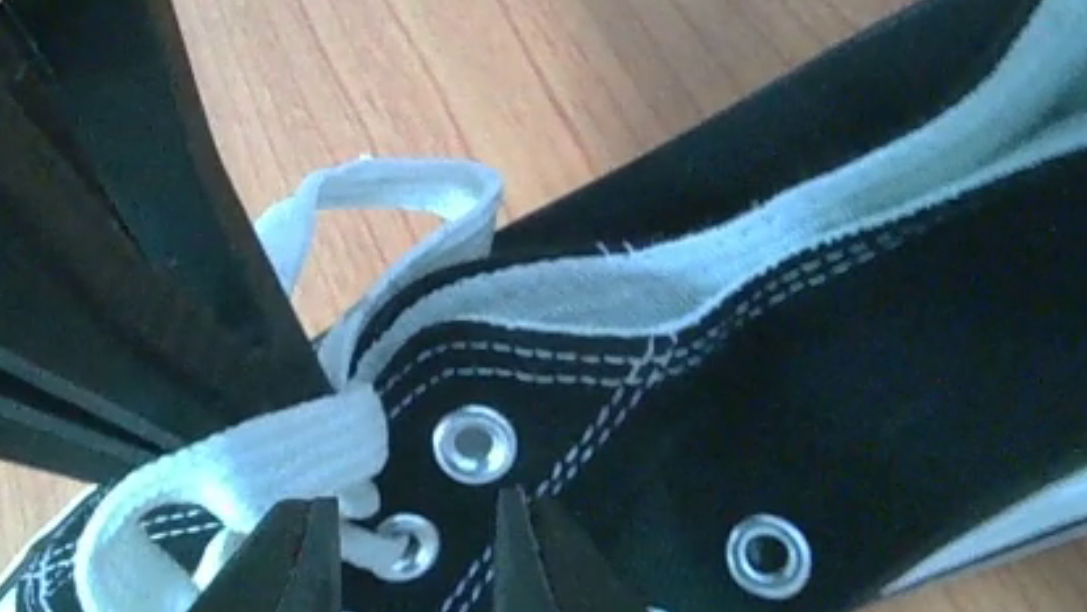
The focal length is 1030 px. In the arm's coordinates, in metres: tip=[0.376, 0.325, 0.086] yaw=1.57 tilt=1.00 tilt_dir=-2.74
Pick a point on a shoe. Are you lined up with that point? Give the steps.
Shoe: at (894, 332)
Spot straight below the gripper: (673, 596)
Offset right in the image ~ 0.041 m
Offset up in the image ~ 0.024 m
Image right, in the arm's axes = (cos(yaw), sin(yaw)) = (cos(1.57), sin(1.57)) = (0.001, 1.000)
Image up, in the arm's axes = (-sin(yaw), cos(yaw)) = (-1.000, 0.001)
Move = offset right * image right + offset up * image up = 0.041 * (0.001, 1.000) + 0.024 * (-1.000, 0.001) = (-0.024, 0.041) m
New position = tip + move = (0.376, 0.325) + (-0.024, 0.041) = (0.352, 0.366) m
Distance to move = sqrt((-0.024)**2 + 0.041**2) = 0.048 m
Lined up (within 0.02 m)? 0.048 >= 0.02, so no
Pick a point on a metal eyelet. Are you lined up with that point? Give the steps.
Metal eyelet: at (473, 439)
Spot straight below the gripper: (673, 596)
Offset right in the image ~ -0.004 m
Offset up in the image ~ 0.014 m
Image right, in the arm's axes = (cos(yaw), sin(yaw)) = (cos(1.57), sin(1.57)) = (0.001, 1.000)
Image up, in the arm's axes = (-sin(yaw), cos(yaw)) = (-1.000, 0.001)
Move = offset right * image right + offset up * image up = -0.004 * (0.001, 1.000) + 0.014 * (-1.000, 0.001) = (-0.014, -0.004) m
New position = tip + move = (0.376, 0.325) + (-0.014, -0.004) = (0.362, 0.321) m
Distance to move = sqrt((-0.014)**2 + (-0.004)**2) = 0.015 m
Lined up (within 0.02 m)? 0.015 < 0.02, so yes
